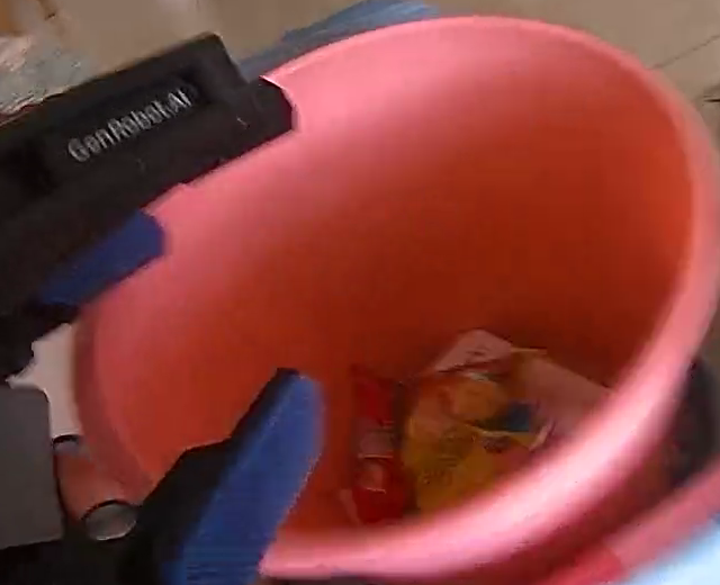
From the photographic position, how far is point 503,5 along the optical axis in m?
1.163

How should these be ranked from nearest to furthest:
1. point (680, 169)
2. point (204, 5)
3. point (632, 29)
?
point (680, 169), point (632, 29), point (204, 5)

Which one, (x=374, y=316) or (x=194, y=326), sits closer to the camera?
(x=194, y=326)

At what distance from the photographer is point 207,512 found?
88 millimetres

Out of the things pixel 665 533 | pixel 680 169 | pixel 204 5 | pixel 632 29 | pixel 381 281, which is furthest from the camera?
pixel 204 5

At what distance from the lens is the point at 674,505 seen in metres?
0.174

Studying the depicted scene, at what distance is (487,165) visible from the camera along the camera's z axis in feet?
0.981

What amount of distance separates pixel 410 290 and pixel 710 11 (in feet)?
2.973

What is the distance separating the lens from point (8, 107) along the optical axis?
652mm

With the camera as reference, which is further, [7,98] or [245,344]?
[7,98]

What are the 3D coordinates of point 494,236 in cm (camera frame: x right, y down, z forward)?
(6.6, -2.7, 33.5)

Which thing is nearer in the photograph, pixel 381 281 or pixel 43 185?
pixel 43 185

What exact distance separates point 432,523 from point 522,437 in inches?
7.33

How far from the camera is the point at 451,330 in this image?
415mm

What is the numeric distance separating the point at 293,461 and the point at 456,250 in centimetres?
25.4

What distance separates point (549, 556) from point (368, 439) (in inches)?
7.86

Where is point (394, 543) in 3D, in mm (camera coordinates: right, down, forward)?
(5, 57, 151)

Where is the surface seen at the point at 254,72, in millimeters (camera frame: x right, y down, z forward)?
(-60, -114, 358)

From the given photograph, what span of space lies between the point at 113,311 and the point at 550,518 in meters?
0.167

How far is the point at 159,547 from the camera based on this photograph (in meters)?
0.082

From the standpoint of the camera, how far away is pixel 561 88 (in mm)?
245

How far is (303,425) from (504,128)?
0.200m

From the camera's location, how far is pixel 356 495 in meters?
0.369
